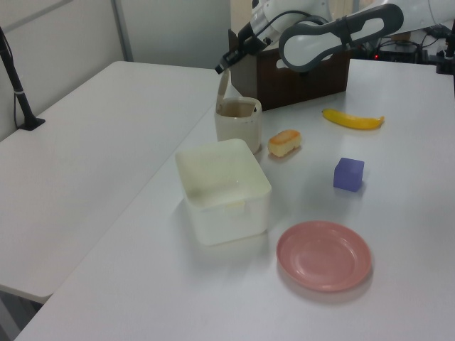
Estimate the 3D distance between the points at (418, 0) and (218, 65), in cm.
52.6
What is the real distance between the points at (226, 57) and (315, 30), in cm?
26.7
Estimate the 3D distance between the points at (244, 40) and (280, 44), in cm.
14.3
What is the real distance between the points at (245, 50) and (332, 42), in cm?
25.6
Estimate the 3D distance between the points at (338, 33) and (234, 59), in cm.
31.8
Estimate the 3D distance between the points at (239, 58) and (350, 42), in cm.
32.5
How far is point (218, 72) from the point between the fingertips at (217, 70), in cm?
1.7
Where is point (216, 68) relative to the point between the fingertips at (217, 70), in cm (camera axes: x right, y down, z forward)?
-0.3, -0.2, -1.9
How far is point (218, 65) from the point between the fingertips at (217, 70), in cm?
2.1
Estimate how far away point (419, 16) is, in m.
0.85
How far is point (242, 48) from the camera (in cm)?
108.8
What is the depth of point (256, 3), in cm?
107.0
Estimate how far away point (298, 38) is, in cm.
91.9
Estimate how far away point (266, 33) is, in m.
1.03
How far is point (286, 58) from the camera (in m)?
0.95
